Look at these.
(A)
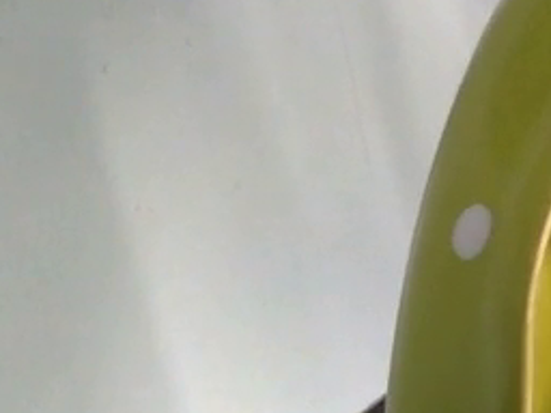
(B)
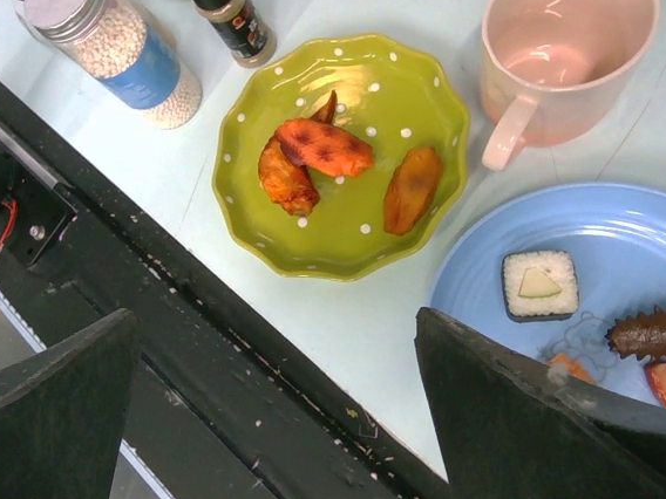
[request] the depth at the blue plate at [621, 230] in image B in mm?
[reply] ~334 mm
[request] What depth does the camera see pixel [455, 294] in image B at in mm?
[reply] ~345 mm
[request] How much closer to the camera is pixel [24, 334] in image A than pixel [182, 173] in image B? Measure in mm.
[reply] 153 mm
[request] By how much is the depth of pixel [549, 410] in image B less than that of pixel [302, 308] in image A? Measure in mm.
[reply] 299 mm
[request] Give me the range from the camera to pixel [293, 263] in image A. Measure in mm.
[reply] ~377 mm
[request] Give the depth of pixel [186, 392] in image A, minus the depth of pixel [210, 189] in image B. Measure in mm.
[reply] -98 mm
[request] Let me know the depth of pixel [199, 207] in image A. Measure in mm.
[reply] ~340 mm
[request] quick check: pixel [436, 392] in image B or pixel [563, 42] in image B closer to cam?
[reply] pixel [436, 392] in image B
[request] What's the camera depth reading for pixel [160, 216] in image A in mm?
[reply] ~327 mm
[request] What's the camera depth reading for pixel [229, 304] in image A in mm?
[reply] ~347 mm
